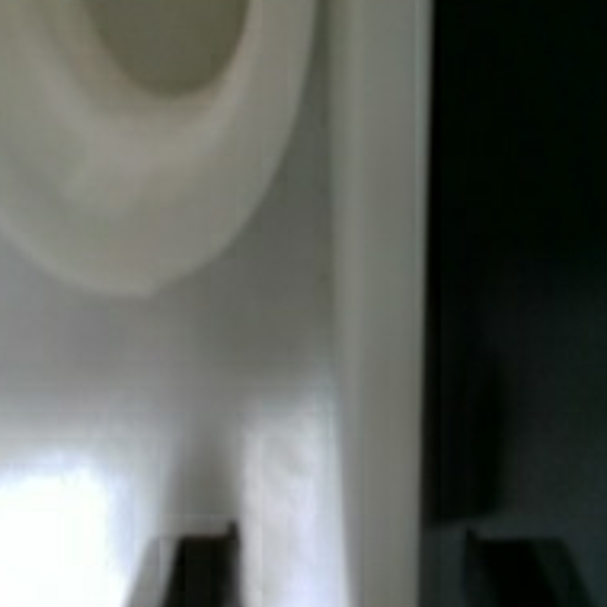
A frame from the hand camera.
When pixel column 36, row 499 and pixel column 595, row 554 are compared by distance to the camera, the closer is pixel column 36, row 499.
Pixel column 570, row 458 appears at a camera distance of 10 cm.
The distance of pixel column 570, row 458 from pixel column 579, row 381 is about 1 cm.
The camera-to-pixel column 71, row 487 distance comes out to 8 cm.
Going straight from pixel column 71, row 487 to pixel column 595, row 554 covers 10 cm.
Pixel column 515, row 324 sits 9 cm from the camera.
